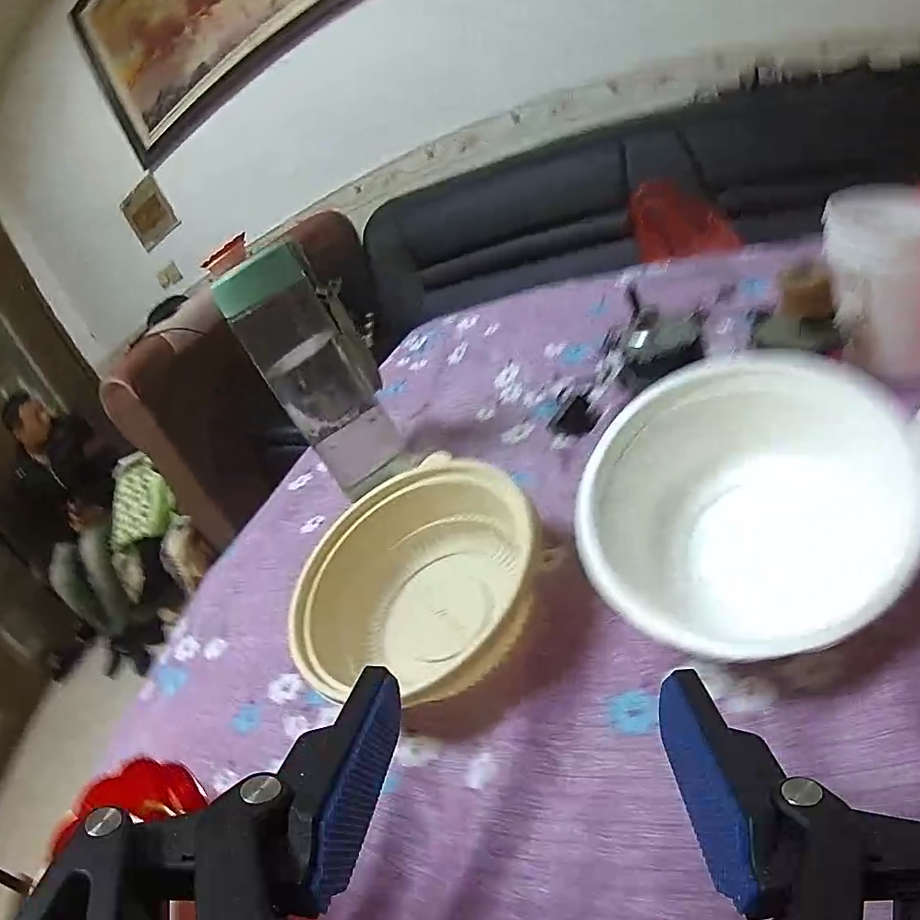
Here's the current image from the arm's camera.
the small bowl at (420, 578) est. width = 0.139 m.
depth reading for the small bowl at (420, 578) = 0.332 m.
the green lid/the white bowl at (758, 507) closer to camera = The white bowl.
